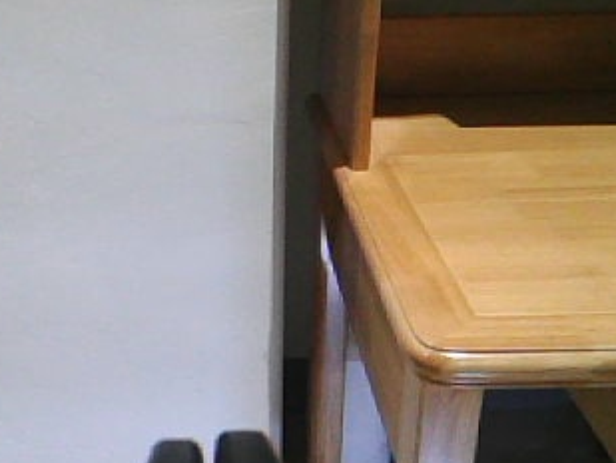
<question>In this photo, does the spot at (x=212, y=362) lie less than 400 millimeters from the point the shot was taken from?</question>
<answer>no</answer>
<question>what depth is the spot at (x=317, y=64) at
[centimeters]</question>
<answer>98.1 centimeters</answer>
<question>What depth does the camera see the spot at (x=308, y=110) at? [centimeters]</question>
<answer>96.7 centimeters</answer>
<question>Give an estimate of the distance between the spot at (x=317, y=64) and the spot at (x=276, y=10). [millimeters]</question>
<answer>221 millimeters</answer>
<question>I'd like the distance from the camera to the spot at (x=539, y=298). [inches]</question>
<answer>25.0 inches</answer>
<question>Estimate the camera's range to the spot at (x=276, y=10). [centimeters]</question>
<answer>76.3 centimeters</answer>
